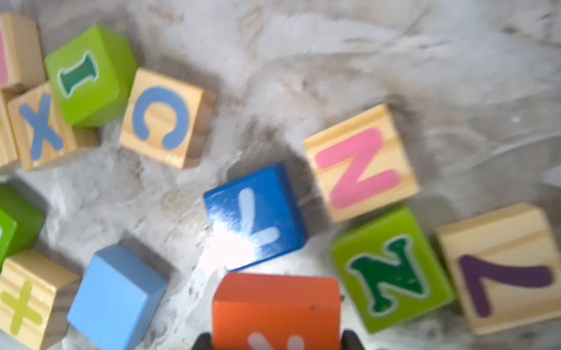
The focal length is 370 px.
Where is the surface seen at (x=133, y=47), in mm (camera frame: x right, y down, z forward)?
(-64, -52, 158)

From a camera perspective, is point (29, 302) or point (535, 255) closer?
point (535, 255)

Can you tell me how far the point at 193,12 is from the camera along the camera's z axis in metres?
0.149

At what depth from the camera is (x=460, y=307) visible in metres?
0.133

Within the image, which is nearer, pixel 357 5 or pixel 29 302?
pixel 357 5

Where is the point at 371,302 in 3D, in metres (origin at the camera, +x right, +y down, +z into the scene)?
(0.029, 0.037, 0.122)

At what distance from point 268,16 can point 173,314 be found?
121mm

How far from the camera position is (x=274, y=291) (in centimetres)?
9.1

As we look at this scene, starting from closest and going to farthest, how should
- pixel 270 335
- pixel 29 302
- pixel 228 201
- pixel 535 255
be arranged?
pixel 270 335
pixel 535 255
pixel 228 201
pixel 29 302

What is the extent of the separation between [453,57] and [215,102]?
0.090m

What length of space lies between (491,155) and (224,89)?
0.100 metres

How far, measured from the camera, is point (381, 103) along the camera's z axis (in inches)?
5.30

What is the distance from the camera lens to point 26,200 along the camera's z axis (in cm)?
17.8

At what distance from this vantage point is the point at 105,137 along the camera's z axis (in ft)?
0.539

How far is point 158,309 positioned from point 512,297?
0.132 metres

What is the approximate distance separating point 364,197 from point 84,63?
0.379 ft

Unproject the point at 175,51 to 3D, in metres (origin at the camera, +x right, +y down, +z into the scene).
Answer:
(-0.044, -0.049, 0.153)

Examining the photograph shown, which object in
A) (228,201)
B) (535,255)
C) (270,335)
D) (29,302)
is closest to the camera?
(270,335)

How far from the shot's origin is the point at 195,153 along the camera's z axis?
14.8 cm

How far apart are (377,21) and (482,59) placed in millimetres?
37

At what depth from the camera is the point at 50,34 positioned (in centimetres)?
16.8

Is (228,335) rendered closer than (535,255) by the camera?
Yes

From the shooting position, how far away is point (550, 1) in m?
0.118
